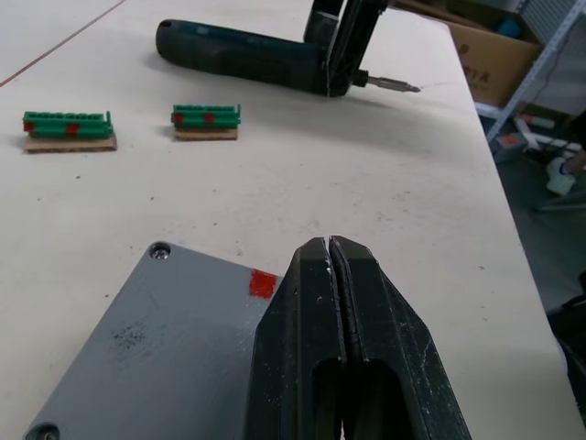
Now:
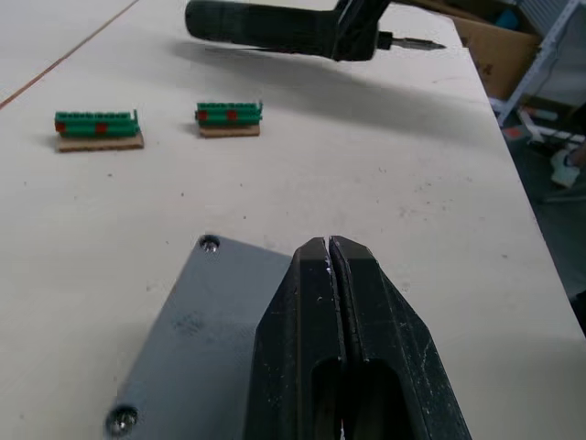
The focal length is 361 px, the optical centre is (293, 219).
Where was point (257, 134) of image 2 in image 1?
[235, 138]
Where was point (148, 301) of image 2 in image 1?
[106, 308]
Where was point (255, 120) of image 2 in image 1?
[233, 124]
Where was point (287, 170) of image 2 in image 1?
[262, 176]
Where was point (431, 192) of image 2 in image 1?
[411, 201]
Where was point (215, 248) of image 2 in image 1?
[166, 257]
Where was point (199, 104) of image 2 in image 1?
[175, 107]
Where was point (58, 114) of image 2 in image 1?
[27, 113]
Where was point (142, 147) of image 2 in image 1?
[115, 149]
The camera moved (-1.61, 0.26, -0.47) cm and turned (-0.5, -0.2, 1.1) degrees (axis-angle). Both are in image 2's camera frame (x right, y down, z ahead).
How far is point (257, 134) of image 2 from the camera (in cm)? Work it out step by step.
Same point in image 1: (235, 138)
Lens distortion: small
Corrected for the turn = (235, 138) rotated by (0.5, 0.2, -1.1) degrees = (235, 136)
Disparity in x = 235 - 257 = -22 px
Pixels from centre = 235 - 293 = -58 px
Depth = (focal length * move right - pixels from centre * move ahead) / disparity = (361 * (-1.61) - (-58) * (-0.47)) / (-22) = (-581.21 - 27.26) / (-22) = -608.47 / (-22) = 27.7 cm
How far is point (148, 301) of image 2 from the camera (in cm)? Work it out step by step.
Same point in image 1: (106, 308)
Lens distortion: small
Corrected for the turn = (106, 308) rotated by (0.5, 0.2, -1.1) degrees = (110, 308)
Disparity in x = 110 - 148 = -38 px
Pixels from centre = 110 - 293 = -183 px
Depth = (focal length * move right - pixels from centre * move ahead) / disparity = (361 * (-1.61) - (-183) * (-0.47)) / (-38) = (-581.21 - 86.01) / (-38) = -667.22 / (-38) = 17.6 cm
